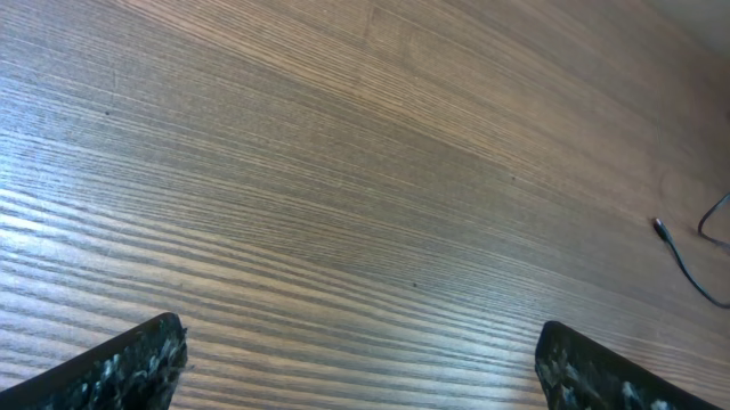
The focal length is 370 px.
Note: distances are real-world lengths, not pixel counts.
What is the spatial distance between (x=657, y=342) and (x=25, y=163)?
491mm

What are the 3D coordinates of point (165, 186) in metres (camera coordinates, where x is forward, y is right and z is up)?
(0.200, -0.108, 0.011)

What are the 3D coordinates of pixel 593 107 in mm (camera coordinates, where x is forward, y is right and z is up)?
(406, 252, 109)

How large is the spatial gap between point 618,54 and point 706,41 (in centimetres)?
30.0

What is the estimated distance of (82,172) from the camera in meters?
0.18

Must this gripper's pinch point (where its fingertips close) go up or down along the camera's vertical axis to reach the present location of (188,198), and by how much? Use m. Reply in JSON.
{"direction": "up", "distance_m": 0.038}

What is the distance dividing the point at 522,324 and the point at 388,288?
11.8 centimetres

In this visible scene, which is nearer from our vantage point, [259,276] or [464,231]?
[259,276]

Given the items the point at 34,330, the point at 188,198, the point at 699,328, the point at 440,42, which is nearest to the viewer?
the point at 34,330

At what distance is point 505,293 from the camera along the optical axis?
28.1 cm

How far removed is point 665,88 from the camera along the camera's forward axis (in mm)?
500

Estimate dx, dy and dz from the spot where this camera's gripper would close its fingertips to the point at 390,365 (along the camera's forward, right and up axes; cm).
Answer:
(13.2, 1.6, -6.4)

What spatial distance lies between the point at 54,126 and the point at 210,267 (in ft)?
0.34

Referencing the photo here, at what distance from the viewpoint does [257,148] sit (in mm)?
227

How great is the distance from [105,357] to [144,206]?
144 mm

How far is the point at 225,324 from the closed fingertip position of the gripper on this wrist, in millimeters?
127

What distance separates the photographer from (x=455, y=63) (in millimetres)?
328

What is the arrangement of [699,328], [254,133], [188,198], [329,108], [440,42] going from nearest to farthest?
[188,198] → [254,133] → [329,108] → [440,42] → [699,328]

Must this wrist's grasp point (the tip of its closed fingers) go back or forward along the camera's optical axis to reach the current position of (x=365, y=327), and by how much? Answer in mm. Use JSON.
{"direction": "forward", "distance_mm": 131}

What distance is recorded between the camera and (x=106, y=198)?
0.19 m

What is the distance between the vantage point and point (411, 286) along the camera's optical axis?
248 mm

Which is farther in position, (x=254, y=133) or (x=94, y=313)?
(x=254, y=133)

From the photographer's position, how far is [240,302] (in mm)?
200

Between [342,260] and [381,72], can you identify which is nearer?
[342,260]

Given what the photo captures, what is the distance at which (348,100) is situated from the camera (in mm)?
266

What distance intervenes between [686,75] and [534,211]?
443 mm

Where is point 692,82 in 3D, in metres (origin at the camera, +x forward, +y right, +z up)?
(0.545, 0.486, 0.184)
